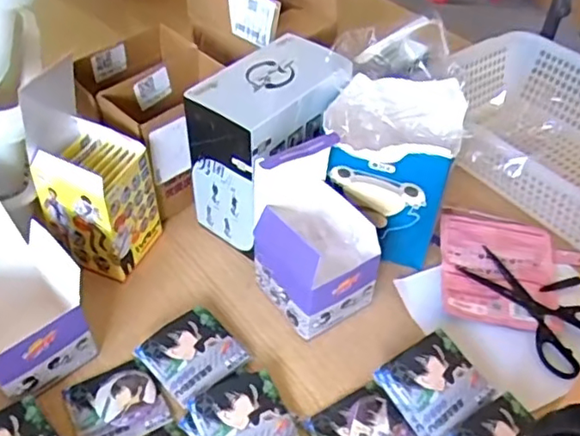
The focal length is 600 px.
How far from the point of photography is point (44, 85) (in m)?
0.640

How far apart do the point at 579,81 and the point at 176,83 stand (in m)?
0.588

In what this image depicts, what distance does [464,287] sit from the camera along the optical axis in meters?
0.686

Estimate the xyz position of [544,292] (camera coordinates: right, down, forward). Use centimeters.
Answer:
(28.6, 8.4, 67.5)

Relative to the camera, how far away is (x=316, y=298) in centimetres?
58.4

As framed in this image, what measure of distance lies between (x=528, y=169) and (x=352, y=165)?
0.225 m

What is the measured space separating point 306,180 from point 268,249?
84mm

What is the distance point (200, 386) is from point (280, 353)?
0.302ft

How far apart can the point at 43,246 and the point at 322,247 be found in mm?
286

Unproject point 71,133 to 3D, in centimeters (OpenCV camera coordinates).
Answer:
(-24.8, -9.5, 68.2)

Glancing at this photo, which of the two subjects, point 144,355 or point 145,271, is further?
point 145,271

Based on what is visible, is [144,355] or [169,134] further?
[169,134]

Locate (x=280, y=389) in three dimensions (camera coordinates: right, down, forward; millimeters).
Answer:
(-10, 172, 602)

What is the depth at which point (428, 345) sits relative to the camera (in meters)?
0.598

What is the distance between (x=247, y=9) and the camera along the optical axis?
2.606ft

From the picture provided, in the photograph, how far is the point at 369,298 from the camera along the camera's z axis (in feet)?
2.165

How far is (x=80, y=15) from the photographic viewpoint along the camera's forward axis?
3.918 feet

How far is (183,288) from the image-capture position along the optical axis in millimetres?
694

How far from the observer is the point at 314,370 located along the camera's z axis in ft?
2.024

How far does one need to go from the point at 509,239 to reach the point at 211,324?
0.373m

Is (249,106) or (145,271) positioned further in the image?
(145,271)
